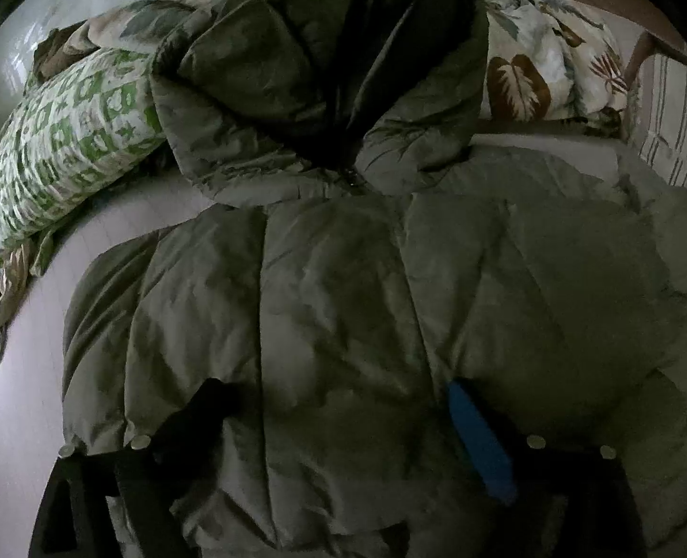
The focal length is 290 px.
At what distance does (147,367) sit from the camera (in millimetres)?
110

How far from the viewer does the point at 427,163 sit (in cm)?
23.0

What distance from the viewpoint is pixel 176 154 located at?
22.0 centimetres

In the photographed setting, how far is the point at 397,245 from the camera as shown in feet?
0.507

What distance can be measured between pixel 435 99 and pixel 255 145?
160mm

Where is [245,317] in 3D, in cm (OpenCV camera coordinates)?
(-4.4, 1.7, 12.5)

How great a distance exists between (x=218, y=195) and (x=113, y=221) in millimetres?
218

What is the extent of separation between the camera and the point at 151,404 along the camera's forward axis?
3.96 inches

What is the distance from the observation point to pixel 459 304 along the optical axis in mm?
131

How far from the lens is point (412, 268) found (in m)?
0.145

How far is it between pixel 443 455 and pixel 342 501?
43mm

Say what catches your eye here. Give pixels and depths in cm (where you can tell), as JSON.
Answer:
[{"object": "jacket", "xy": [337, 307], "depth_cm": 12.6}, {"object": "green pillow", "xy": [66, 141]}]

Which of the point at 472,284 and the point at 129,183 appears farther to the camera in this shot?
the point at 129,183

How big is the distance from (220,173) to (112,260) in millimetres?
125

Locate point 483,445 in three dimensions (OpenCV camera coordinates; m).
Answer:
(0.044, 0.050, 0.072)

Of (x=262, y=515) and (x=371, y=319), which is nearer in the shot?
(x=262, y=515)

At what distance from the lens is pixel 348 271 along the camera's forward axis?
13.8cm

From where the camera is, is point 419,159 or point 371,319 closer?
point 371,319
